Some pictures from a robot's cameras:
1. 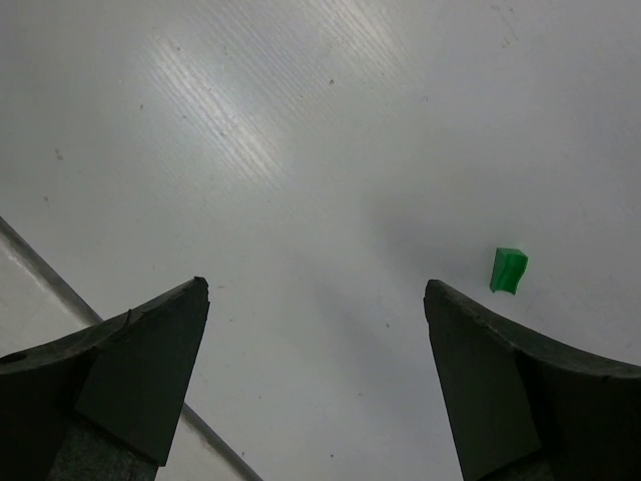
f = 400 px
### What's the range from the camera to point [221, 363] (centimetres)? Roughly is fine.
34 centimeters.

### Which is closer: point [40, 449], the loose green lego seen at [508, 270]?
Point [40, 449].

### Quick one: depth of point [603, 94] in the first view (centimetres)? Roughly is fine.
25 centimeters.

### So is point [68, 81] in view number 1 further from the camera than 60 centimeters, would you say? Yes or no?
No.

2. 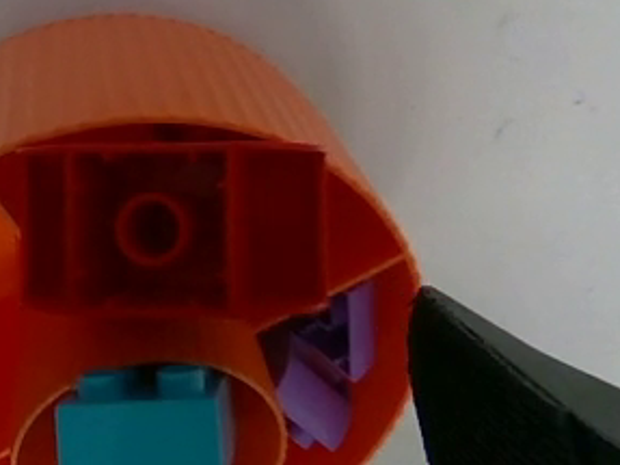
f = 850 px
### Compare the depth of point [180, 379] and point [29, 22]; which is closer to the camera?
Point [180, 379].

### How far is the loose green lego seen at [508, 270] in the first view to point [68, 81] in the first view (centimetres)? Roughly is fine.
35 centimeters.

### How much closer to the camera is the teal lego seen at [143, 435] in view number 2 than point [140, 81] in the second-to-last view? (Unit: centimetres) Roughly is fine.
12 centimeters.

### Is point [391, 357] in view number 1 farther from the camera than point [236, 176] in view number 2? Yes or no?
Yes.

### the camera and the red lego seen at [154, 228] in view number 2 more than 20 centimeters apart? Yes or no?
No.

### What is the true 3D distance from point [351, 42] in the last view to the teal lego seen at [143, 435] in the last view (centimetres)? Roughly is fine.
16 centimeters.

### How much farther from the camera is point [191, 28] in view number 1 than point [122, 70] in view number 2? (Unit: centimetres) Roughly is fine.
8 centimeters.

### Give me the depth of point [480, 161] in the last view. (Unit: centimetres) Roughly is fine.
31 centimeters.

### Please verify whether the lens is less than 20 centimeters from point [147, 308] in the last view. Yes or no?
Yes.

